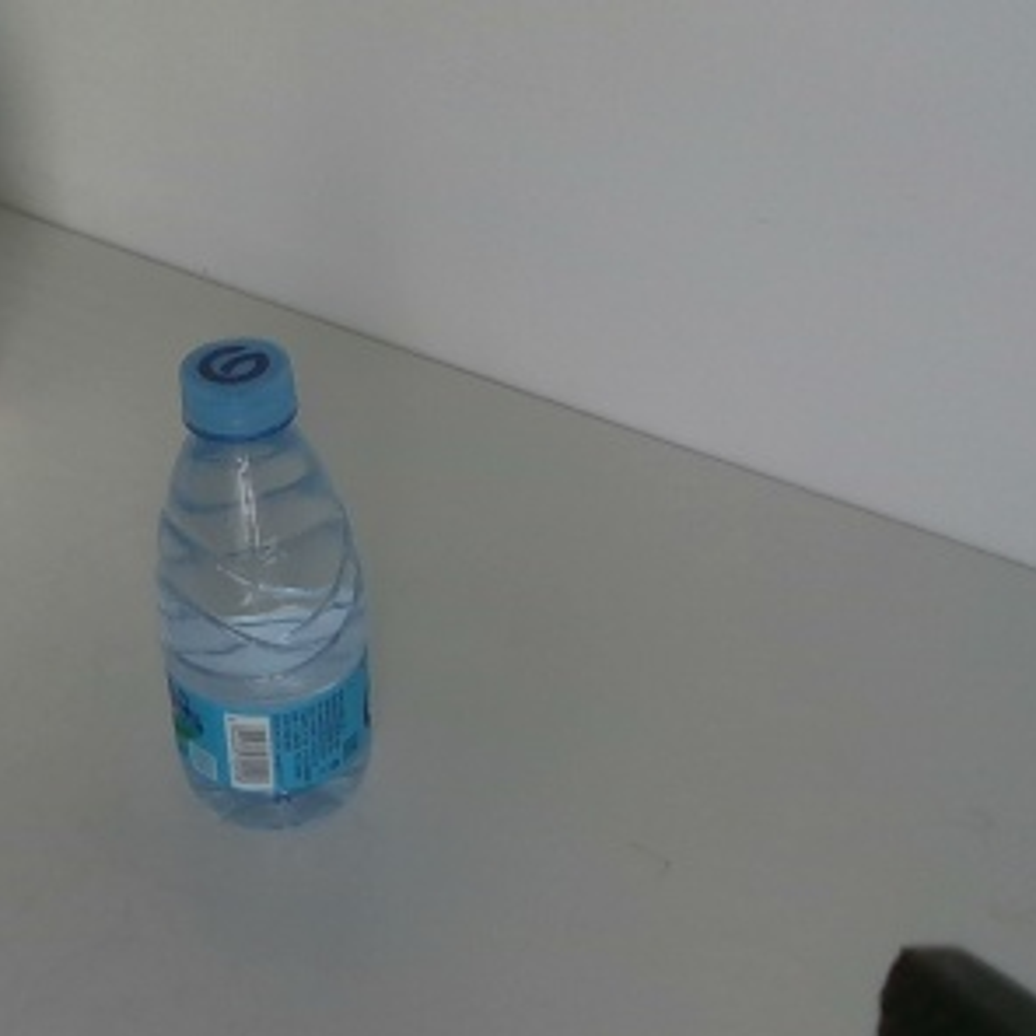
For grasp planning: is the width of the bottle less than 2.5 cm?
No
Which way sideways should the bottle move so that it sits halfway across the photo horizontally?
Right
